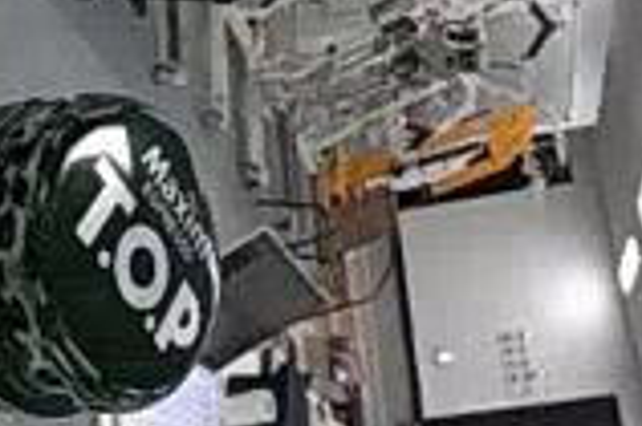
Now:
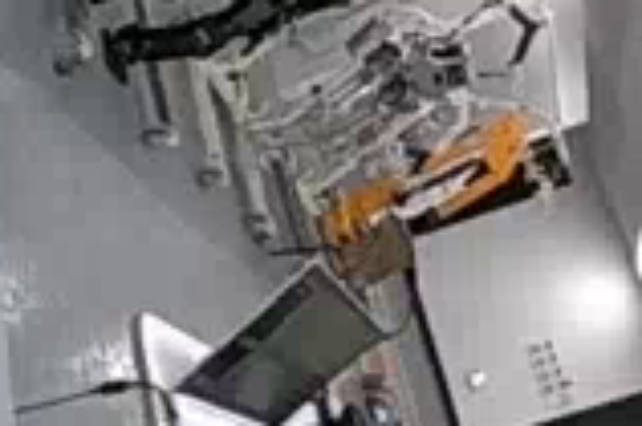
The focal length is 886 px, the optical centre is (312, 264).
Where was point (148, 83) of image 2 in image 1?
[165, 19]
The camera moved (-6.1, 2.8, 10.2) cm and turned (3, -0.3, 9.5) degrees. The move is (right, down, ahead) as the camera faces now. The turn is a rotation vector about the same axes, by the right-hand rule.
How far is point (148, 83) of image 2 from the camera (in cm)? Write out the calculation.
Same point in image 1: (165, 19)
Lens distortion: small
Without the rotation = (165, 19) rotated by (-3, 0.3, -9.5) degrees = (137, 95)
Shift in y = 95 − 83 = 12 px
Pixels from centre = 95 − 264 = -169 px
Depth = (focal length × move down − pixels from centre × move ahead) / shift = (886 × 2.8 − (-169) × 10.2) / 12 = (2480.8 − (-1723.8)) / 12 = 4204.6 / 12 = 350.4 cm
